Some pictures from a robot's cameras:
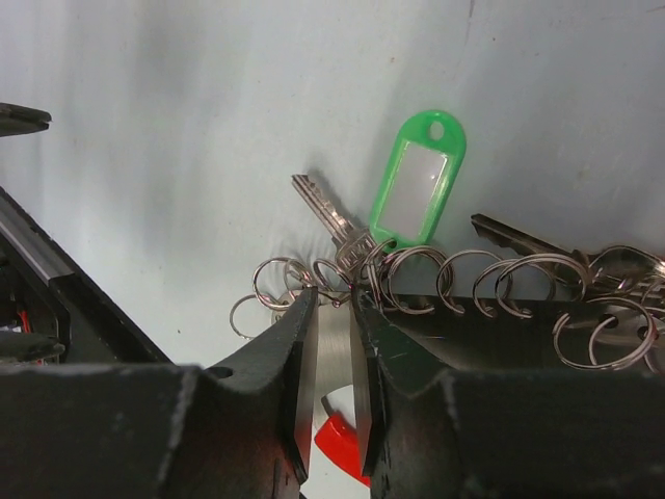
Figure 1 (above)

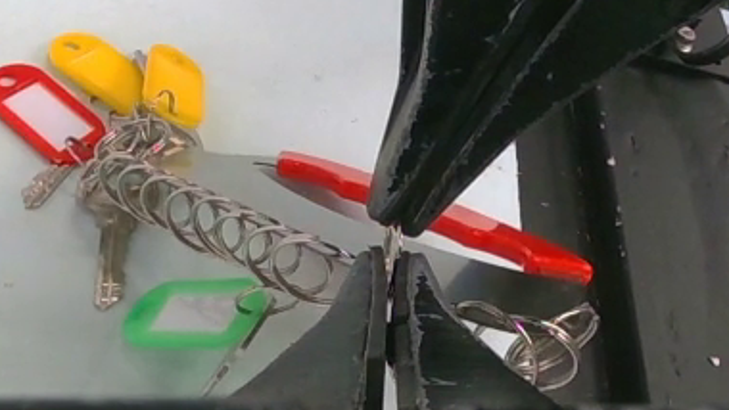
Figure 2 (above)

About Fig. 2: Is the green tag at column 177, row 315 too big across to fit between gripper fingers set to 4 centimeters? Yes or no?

no

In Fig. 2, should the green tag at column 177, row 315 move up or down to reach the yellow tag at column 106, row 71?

up

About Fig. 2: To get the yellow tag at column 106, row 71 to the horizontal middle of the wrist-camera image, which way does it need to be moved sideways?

right

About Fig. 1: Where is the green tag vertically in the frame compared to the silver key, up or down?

up

